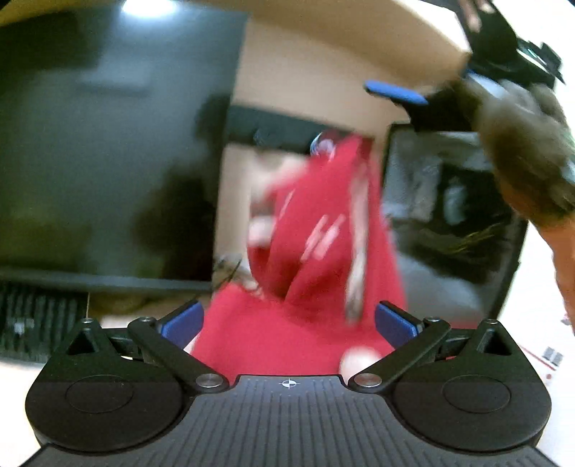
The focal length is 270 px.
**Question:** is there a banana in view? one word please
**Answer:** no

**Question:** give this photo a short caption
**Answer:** gripper in front of dark screens

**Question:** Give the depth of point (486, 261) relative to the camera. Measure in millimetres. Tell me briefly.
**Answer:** The camera's distance to point (486, 261) comes out to 344 mm.

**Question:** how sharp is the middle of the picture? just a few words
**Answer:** quite blurry and smeared

